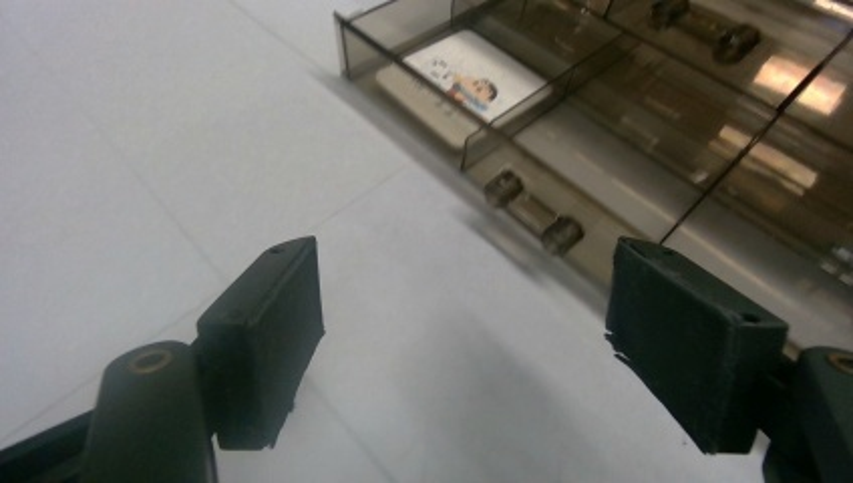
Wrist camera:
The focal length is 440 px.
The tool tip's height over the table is 1.3 inches.
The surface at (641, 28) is 1.7 inches above the table.
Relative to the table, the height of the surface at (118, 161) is 0.0 inches.
